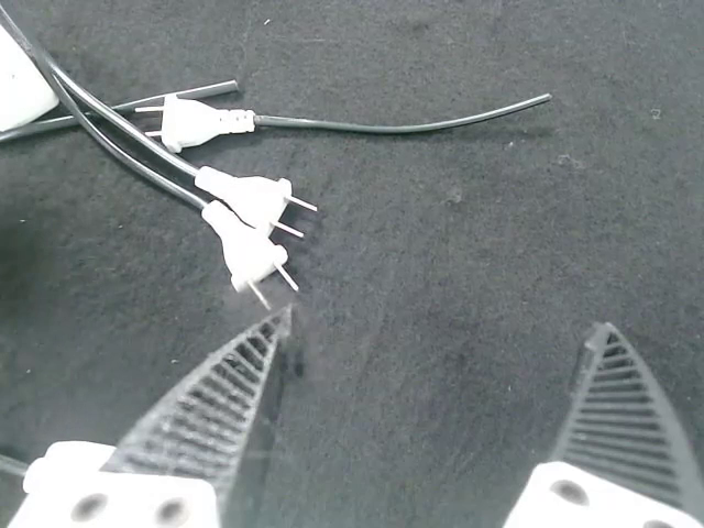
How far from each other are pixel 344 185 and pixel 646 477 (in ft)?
0.520

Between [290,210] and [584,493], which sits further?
[290,210]

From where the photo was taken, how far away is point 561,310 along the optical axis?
19.3 cm

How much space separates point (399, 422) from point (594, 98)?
16.4 centimetres

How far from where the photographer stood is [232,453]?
0.086 metres

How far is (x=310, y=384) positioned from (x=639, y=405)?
120 mm

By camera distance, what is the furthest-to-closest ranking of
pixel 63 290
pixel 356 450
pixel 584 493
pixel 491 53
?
pixel 491 53 → pixel 63 290 → pixel 356 450 → pixel 584 493

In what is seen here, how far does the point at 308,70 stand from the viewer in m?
0.234

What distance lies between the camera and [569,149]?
215 mm

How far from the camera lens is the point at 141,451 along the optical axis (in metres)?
0.083

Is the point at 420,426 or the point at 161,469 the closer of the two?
the point at 161,469

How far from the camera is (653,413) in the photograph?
89mm

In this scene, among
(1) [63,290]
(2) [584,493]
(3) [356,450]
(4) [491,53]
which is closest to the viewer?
(2) [584,493]

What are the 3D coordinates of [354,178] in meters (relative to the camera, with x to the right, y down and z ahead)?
(0.004, -0.034, 0.215)

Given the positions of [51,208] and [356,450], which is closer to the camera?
[356,450]

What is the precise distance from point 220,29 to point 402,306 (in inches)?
6.36

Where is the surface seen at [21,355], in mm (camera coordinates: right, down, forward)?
(-127, 39, 196)

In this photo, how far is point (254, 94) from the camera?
9.09 inches

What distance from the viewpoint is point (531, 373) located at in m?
0.186

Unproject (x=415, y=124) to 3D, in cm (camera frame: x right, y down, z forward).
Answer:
(3.1, -5.9, 22.2)

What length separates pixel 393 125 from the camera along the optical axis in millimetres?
222

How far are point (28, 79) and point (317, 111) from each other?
125mm

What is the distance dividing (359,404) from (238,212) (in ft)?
0.293
